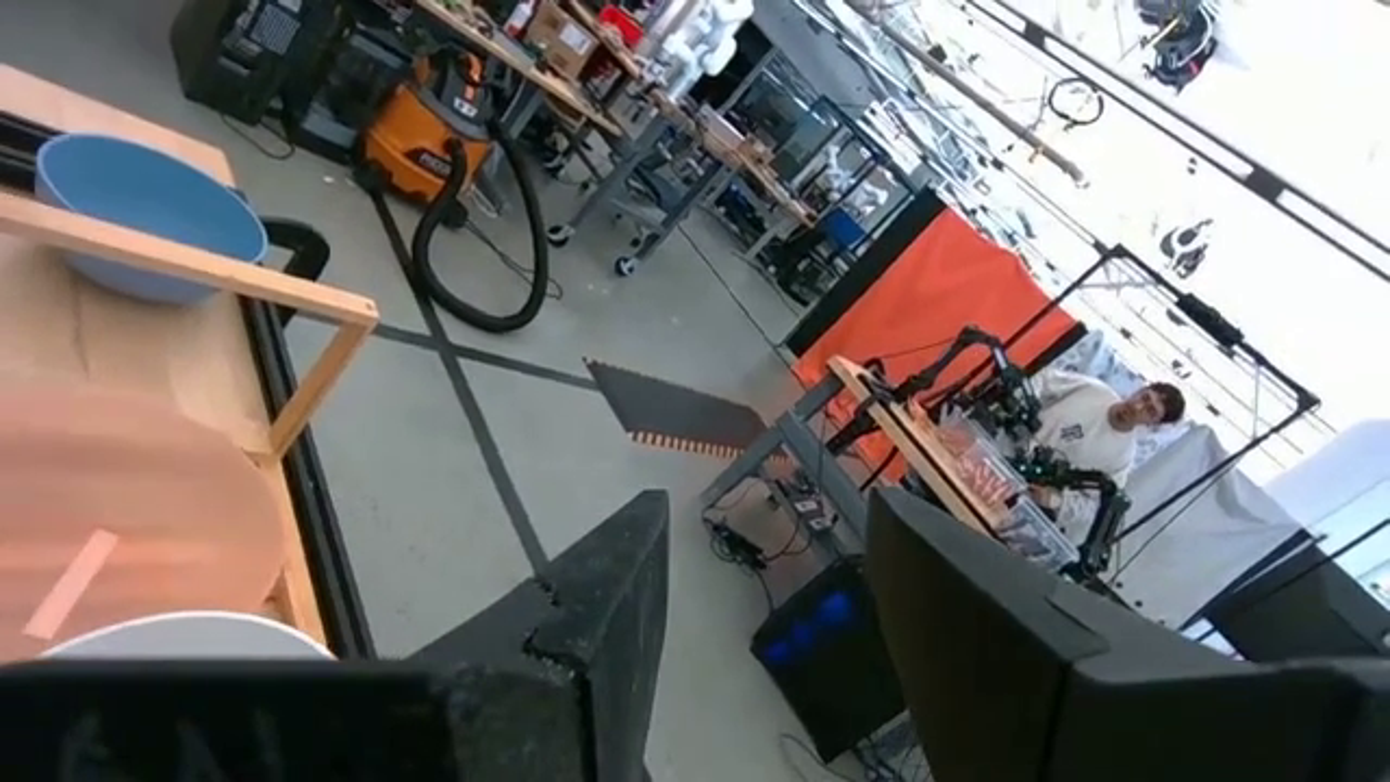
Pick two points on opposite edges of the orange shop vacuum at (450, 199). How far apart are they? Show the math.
Real size: about 103.3 cm
Edge pixels: (408, 74), (495, 331)
Apparent size = sqrt((495 - 408)^2 + (331 - 74)^2) = 271 px
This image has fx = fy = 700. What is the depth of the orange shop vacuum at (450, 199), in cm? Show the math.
Depth = focal length * real size / apparent size = 700 * 103.3 / 271 = 266.8 cm
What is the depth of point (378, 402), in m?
1.95
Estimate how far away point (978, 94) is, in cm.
462.8
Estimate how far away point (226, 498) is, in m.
0.45
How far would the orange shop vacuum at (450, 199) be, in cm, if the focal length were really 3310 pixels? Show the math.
Depth = focal length * real size / apparent size = 3310 * 103.3 / 271 = 1261.7 cm
